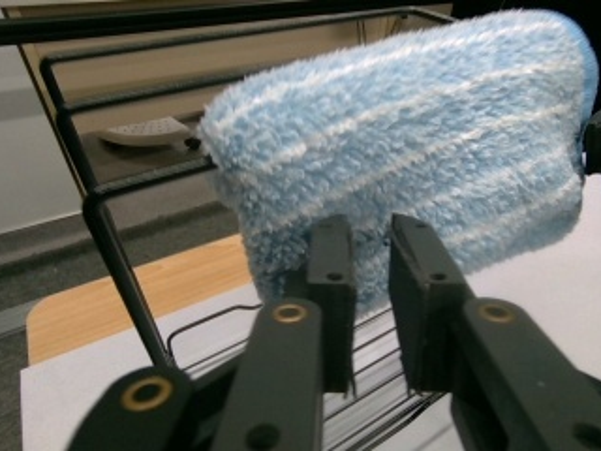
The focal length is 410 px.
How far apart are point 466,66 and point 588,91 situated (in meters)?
0.055

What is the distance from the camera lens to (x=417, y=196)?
13.2 cm

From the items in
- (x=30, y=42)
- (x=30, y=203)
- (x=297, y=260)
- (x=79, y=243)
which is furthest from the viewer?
(x=79, y=243)

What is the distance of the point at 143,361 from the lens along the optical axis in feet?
1.136

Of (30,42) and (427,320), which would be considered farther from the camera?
(30,42)

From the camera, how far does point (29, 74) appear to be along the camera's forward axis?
1067mm

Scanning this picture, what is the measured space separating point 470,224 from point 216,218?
1.347 meters

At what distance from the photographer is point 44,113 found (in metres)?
1.130

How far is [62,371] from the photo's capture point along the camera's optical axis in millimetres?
340

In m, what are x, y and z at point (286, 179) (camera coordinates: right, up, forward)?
(-0.004, 0.013, 0.117)

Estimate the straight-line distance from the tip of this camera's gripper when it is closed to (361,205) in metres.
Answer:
0.020

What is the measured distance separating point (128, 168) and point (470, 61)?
1.706 meters

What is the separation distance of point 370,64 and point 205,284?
0.359 m

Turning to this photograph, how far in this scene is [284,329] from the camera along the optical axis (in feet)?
0.214

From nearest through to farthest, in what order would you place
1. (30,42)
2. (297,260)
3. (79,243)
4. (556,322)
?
(297,260)
(556,322)
(30,42)
(79,243)

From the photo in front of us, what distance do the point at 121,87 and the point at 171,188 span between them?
0.435m

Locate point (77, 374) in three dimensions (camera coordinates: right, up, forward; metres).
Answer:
(-0.179, -0.120, 0.337)

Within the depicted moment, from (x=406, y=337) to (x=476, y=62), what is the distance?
96mm

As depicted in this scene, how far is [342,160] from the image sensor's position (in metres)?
0.122

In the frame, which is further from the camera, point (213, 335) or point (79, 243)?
point (79, 243)

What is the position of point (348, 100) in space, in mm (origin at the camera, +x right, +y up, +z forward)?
(14, 37, 120)

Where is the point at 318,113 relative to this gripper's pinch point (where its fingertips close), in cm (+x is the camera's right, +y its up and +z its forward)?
(-1.2, 3.9, 0.6)

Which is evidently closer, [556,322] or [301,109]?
[301,109]

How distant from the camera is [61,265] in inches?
49.93

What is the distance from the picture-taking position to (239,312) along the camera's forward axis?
391 millimetres

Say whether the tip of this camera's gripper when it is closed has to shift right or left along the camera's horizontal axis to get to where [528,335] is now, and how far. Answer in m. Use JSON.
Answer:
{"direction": "right", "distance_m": 0.018}

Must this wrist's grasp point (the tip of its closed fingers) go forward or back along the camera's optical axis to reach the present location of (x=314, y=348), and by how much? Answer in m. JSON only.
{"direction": "back", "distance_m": 0.051}
